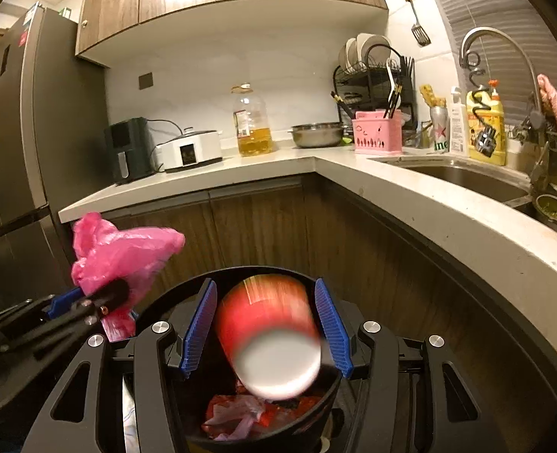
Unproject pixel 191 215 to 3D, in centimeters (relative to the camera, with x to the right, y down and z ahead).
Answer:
(-27.9, -3.6, 70.7)

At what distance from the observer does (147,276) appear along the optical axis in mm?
128

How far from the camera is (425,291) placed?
10.84 inches

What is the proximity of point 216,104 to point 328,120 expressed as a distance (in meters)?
0.62

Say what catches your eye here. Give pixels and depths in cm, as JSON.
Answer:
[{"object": "trash bin", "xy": [330, 398], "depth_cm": 13.3}]

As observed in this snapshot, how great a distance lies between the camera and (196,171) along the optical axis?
723mm

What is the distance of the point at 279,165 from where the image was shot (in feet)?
2.21

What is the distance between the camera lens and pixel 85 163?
781 millimetres

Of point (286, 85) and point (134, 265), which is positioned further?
point (286, 85)

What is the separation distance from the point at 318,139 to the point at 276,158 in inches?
14.11

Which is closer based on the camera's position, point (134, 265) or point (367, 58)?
point (134, 265)

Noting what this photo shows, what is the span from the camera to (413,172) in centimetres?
36.0

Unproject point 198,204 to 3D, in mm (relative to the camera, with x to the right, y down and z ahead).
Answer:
(-252, -71, 698)

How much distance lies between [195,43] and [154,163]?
723 mm

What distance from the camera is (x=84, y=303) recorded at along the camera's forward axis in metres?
0.09

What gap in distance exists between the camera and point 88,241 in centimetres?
12.7

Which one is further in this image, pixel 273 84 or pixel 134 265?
pixel 273 84

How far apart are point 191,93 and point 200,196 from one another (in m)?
0.73
